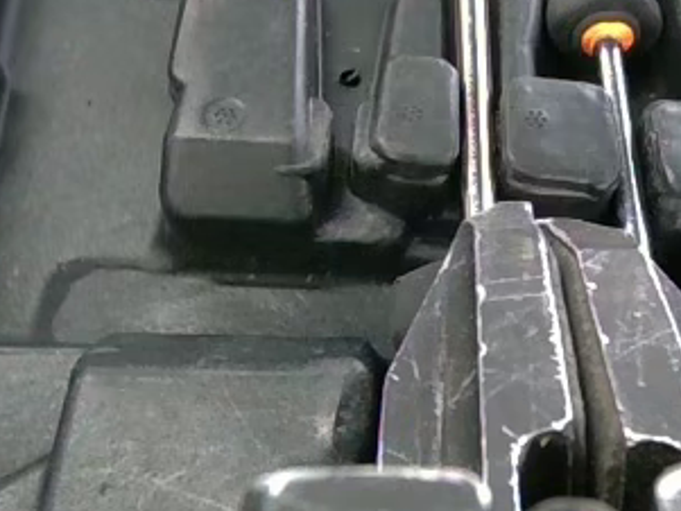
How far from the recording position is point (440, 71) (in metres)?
0.13

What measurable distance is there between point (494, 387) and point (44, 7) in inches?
4.78

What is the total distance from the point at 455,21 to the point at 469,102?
19mm

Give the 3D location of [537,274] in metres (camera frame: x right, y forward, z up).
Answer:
(0.017, 0.077, -0.002)

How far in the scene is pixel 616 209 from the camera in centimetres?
11.6

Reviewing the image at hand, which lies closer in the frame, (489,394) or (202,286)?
(489,394)

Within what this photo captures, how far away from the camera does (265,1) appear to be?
13.7cm

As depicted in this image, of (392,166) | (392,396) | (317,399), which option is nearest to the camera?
(392,396)

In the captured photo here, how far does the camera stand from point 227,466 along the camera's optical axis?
9.5 cm

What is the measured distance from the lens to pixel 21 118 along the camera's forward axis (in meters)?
0.14

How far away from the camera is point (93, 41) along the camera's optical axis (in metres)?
0.15

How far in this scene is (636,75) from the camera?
0.14 meters

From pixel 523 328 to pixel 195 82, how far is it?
75 mm

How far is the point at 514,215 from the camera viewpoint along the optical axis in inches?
3.61

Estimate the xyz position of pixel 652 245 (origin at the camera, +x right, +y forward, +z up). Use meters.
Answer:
(0.042, 0.117, 0.001)

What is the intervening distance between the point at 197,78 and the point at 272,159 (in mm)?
18

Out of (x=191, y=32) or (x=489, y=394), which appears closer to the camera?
(x=489, y=394)

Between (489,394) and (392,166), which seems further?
(392,166)

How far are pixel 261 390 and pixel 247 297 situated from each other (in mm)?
30

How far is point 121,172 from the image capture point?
13.9cm

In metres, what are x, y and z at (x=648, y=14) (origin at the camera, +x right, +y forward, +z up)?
(0.049, 0.136, 0.039)

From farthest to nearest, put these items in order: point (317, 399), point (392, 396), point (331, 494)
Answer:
point (317, 399), point (392, 396), point (331, 494)
